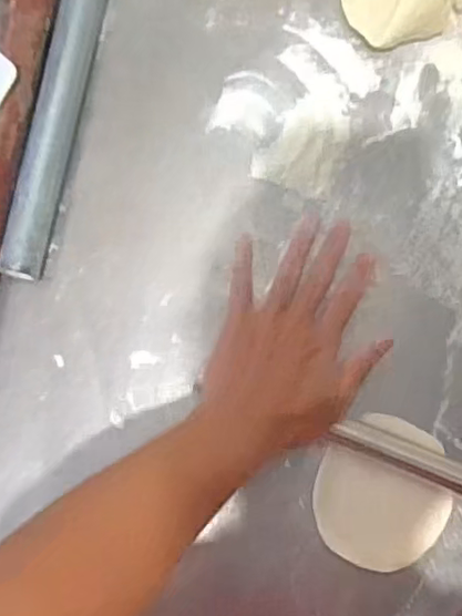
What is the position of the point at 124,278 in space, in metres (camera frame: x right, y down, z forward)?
(-0.074, -0.018, 0.490)

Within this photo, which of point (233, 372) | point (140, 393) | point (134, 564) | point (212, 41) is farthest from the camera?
point (212, 41)

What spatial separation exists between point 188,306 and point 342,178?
147 mm

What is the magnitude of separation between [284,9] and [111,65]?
0.437 feet

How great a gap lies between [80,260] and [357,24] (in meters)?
0.26

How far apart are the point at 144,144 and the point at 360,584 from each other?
0.35 metres

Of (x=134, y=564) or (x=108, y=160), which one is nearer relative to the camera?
(x=134, y=564)

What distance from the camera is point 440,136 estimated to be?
0.51 metres

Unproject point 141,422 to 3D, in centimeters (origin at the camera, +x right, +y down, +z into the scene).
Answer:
(-6.2, 8.1, 46.5)

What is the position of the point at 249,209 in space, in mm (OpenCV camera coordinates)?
(15, -69, 495)

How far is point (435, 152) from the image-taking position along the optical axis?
507 millimetres

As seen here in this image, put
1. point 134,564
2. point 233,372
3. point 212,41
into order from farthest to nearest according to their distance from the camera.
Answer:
point 212,41, point 233,372, point 134,564

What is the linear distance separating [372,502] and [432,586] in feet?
0.25

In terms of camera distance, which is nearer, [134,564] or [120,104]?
[134,564]

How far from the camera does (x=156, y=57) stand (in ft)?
1.69

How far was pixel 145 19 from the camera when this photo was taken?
52.1 cm

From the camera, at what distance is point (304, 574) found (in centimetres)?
44.6

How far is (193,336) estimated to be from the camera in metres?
0.48

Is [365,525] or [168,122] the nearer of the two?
[365,525]

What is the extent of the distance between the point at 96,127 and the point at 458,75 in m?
0.27

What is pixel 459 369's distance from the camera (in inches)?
18.74

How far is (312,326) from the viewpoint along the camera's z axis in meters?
0.44

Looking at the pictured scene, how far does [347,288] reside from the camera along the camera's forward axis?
45.9cm
